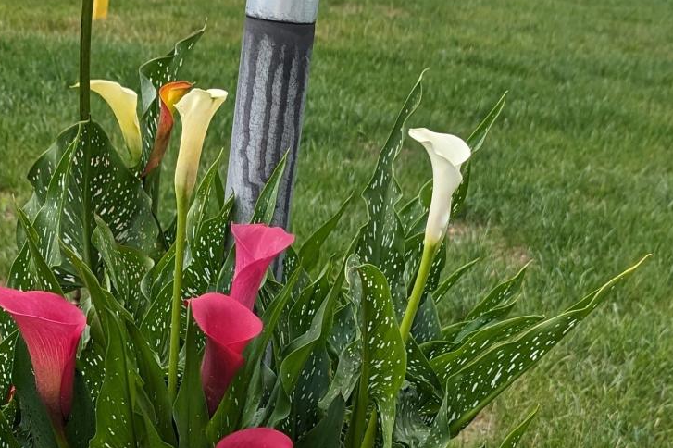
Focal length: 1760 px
what depth is the metal pole base at pixel (268, 111) at
Close to 183 centimeters.
Looking at this photo, what's the depth of the green flower stem at pixel (178, 293)?
Approximately 155 centimeters.
